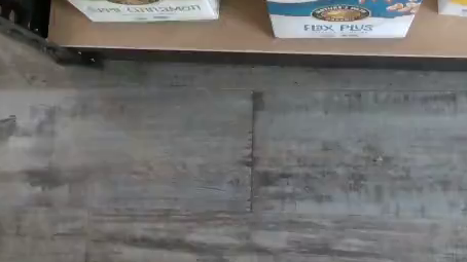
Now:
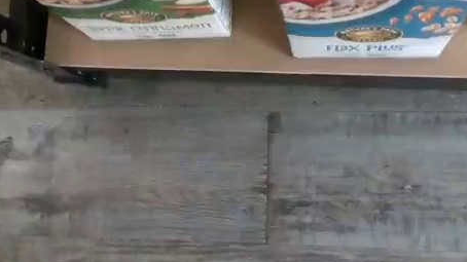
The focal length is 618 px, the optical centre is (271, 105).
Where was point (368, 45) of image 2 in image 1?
[341, 25]
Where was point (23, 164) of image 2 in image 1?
[25, 141]
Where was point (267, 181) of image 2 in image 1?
[252, 155]
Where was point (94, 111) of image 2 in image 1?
[91, 91]
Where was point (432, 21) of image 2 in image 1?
[395, 0]
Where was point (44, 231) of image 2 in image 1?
[46, 202]
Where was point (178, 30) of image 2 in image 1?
[170, 12]
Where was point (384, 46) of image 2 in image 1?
[355, 26]
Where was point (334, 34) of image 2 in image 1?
[310, 13]
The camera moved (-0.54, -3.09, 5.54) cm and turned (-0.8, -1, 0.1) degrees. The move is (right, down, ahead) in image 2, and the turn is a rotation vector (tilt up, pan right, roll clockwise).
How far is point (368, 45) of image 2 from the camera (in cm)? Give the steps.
In image 1: (341, 25)
Lens distortion: small
Corrected for the turn = (341, 25) rotated by (0.8, 1, -0.1) degrees = (352, 16)
Shift in y = 16 − 45 = -29 px
Pixels from centre = 16 − 105 = -89 px
Depth = (focal length × move down − pixels from centre × move ahead) / shift = (618 × (-3.09) − (-89) × 5.54) / (-29) = (-1909.62 − (-493.06)) / (-29) = -1416.56 / (-29) = 48.8 cm
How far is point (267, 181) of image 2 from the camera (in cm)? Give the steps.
In image 1: (252, 155)
Lens distortion: small
Corrected for the turn = (252, 155) rotated by (0.8, 1, -0.1) degrees = (263, 146)
Shift in y = 146 − 181 = -35 px
Pixels from centre = 146 − 105 = 41 px
Depth = (focal length × move down − pixels from centre × move ahead) / shift = (618 × (-3.09) − 41 × 5.54) / (-35) = (-1909.62 − 227.14) / (-35) = -2136.76 / (-35) = 61.1 cm
